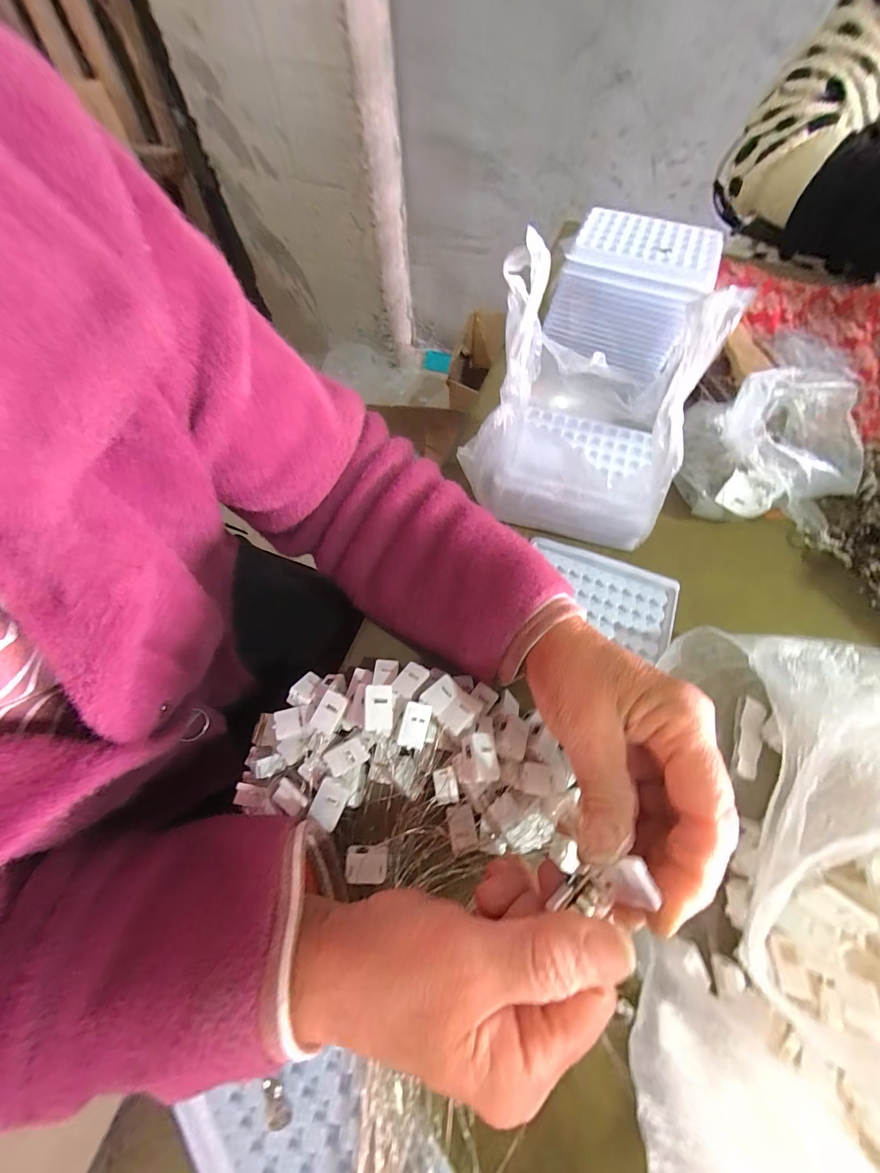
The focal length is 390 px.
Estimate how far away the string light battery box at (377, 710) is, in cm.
23.9
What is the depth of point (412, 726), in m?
0.241
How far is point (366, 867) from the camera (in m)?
0.235
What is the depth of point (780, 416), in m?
0.298
